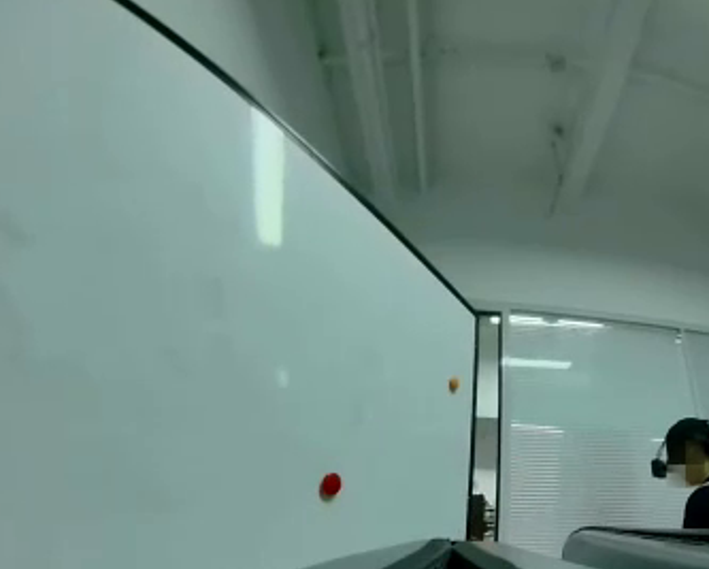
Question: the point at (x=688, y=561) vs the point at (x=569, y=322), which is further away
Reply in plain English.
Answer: Comparing how far the point at (x=688, y=561) and the point at (x=569, y=322) are from the camera, the farther is the point at (x=569, y=322).

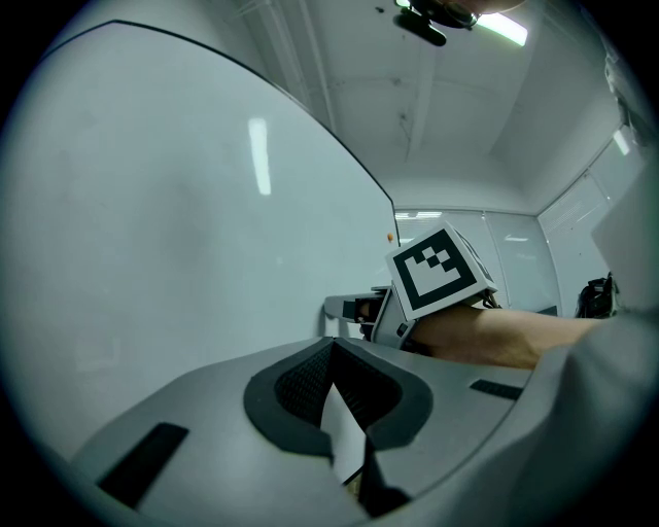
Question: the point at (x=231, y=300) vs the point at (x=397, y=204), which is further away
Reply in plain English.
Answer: Comparing how far the point at (x=231, y=300) and the point at (x=397, y=204) are from the camera, the farther is the point at (x=397, y=204).

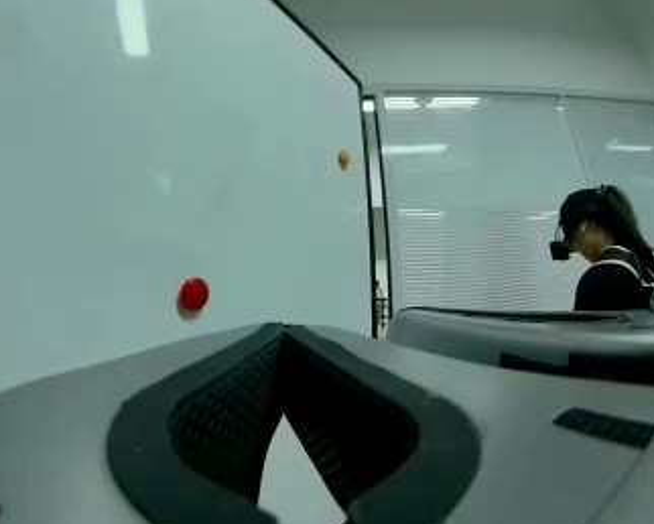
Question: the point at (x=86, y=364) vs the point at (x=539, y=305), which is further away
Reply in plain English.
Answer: Comparing how far the point at (x=86, y=364) and the point at (x=539, y=305) are from the camera, the farther is the point at (x=539, y=305).

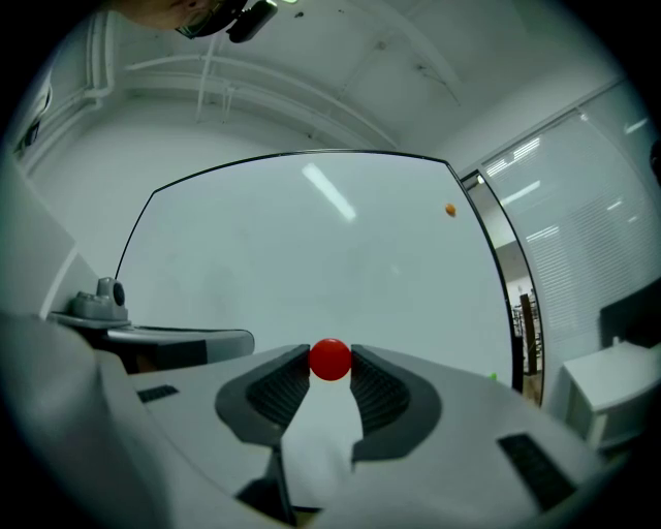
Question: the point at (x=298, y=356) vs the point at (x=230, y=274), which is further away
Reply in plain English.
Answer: Comparing how far the point at (x=298, y=356) and the point at (x=230, y=274) are from the camera, the farther is the point at (x=230, y=274).

